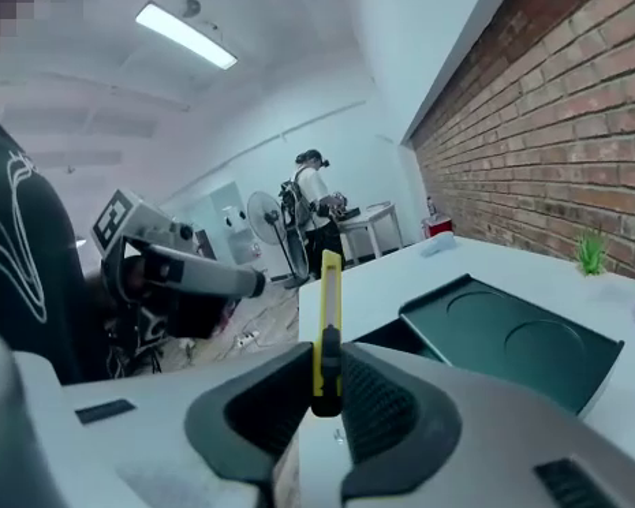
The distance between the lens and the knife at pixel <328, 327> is 0.11 metres.
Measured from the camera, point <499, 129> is 0.55 metres away.
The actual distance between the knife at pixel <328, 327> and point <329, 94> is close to 2.87 metres.
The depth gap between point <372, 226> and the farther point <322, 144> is 0.63 metres.
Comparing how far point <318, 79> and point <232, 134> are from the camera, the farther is point <232, 134>.
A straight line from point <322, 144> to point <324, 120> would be 0.30 metres long.
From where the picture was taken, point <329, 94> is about 2.14 metres away.
